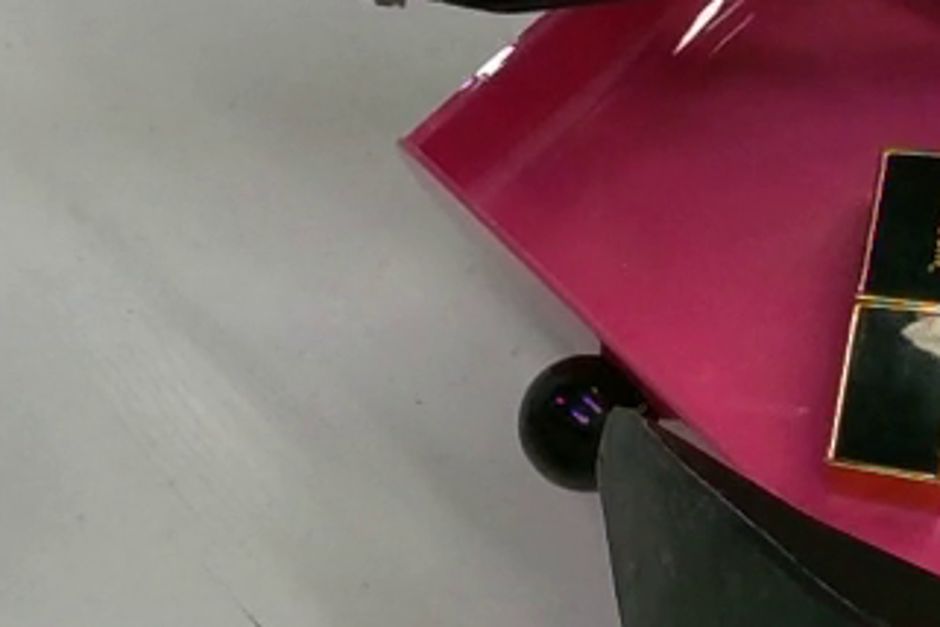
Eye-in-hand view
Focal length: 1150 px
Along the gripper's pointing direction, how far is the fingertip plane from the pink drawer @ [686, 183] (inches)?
4.9 in.
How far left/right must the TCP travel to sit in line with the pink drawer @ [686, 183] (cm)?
9.3 cm to the right.
